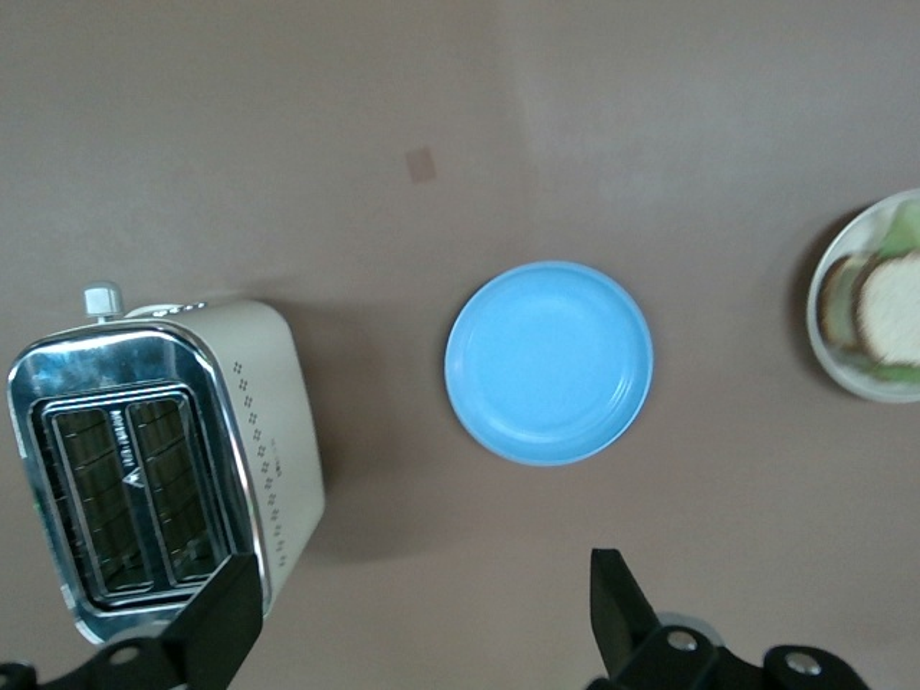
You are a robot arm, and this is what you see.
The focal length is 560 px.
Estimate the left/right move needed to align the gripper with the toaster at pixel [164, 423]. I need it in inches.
8.3 inches to the left.

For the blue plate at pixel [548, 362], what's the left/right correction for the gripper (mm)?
92 millimetres to the right.

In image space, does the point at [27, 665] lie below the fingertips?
Yes.

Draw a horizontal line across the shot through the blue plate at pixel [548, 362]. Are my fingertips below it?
Yes.

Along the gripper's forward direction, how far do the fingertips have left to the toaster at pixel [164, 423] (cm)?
Roughly 24.1 centimetres.

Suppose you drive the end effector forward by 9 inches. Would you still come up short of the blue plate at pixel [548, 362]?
Yes.

